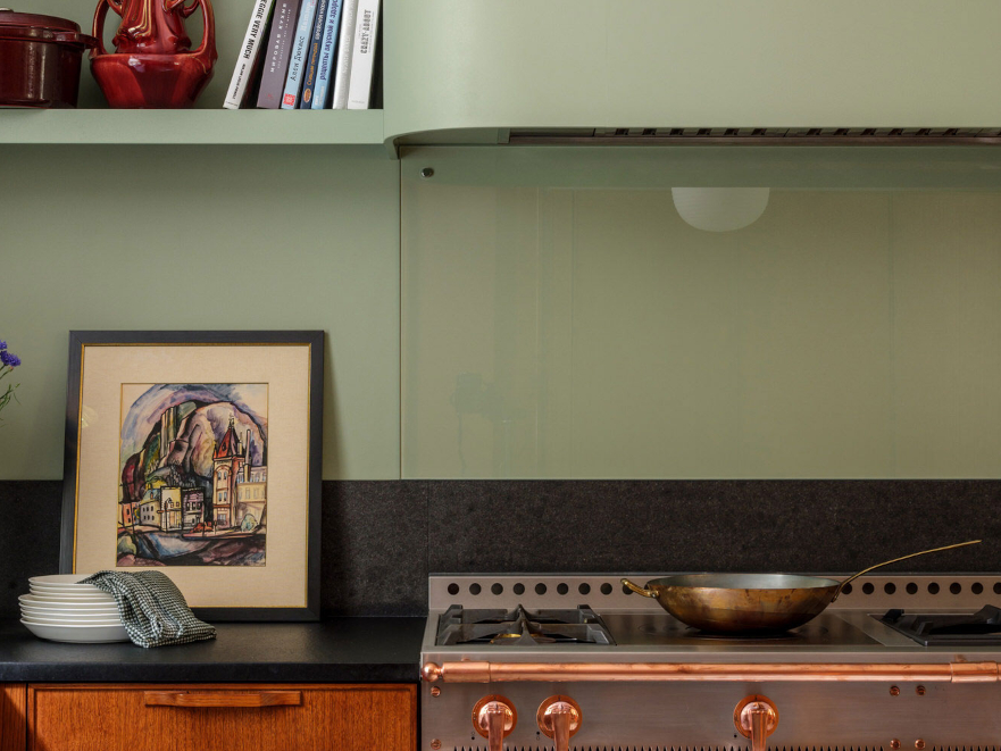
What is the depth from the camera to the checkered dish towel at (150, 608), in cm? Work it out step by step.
Opposite edges: (85, 578), (216, 635)
Real size across the line of sight ~ 23.8 cm
Apparent size = sqrt((216 - 85)**2 + (635 - 578)**2) = 143 px
Focal length ~ 1400 px
Depth = focal length * real size / apparent size = 1400 * 23.8 / 143 = 233.0 cm
